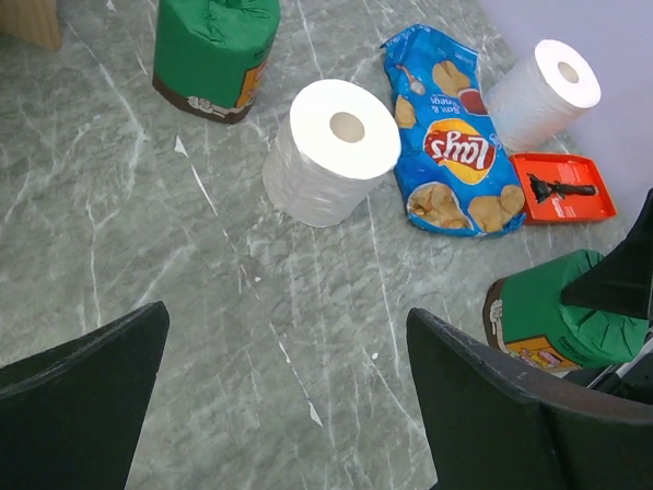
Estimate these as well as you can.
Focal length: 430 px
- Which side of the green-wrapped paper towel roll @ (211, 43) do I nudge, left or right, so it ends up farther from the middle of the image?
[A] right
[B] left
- A
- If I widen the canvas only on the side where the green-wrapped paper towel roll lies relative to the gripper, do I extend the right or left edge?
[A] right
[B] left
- B
